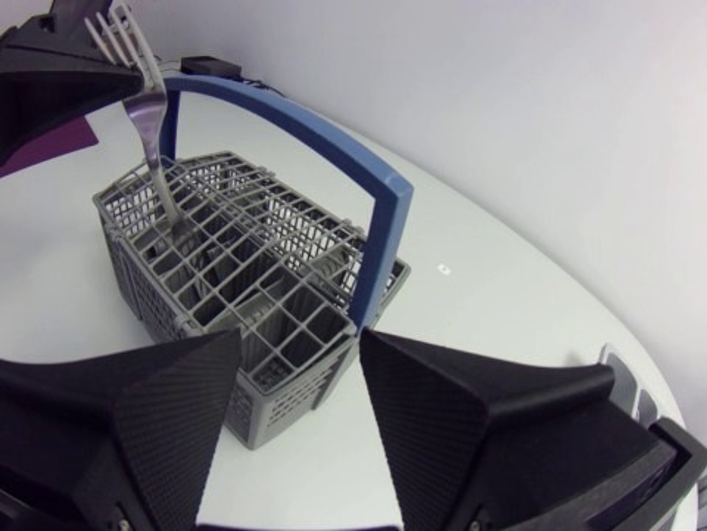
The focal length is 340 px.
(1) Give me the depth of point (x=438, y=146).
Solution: 68.4 cm
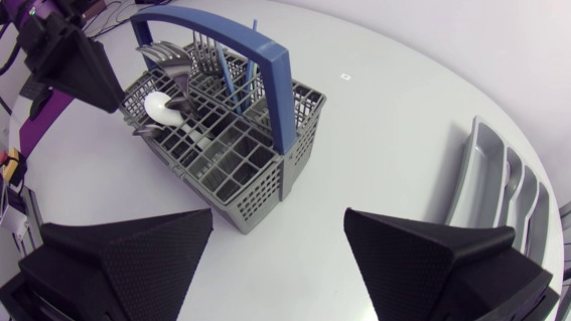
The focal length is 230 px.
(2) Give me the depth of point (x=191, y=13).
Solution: 13.1 cm
